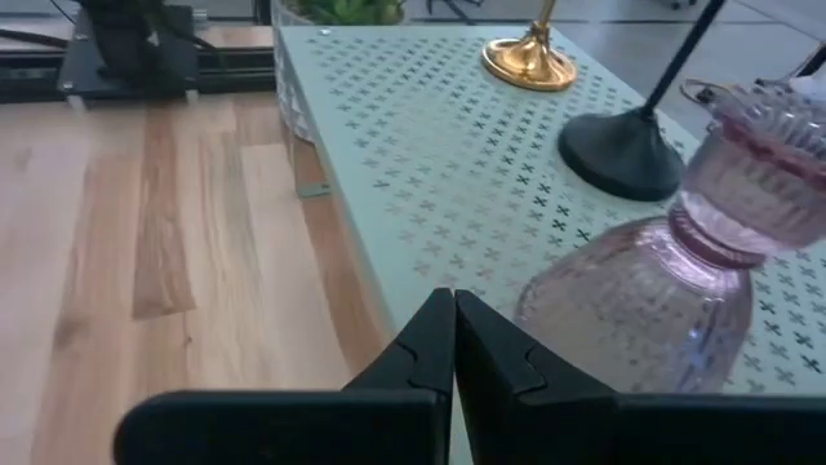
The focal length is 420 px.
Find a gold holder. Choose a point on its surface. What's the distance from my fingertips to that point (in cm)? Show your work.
Where the fingertips would meet: at (454, 305), depth ≈ 10.9 cm
Gold holder: at (523, 62), depth ≈ 27.7 cm
Ahead = object depth − fingertip depth = 27.7 − 10.9 = 16.8 cm
Right of the fingertips ≈ 6.2 cm
Down from the fingertips ≈ -13.2 cm
Total distance = √(ahead² + right² + down²) = √(16.8² + 6.2² + (-13.2)²) = 22.2 cm
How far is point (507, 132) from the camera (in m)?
0.23
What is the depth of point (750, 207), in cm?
9.4
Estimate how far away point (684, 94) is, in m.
2.62
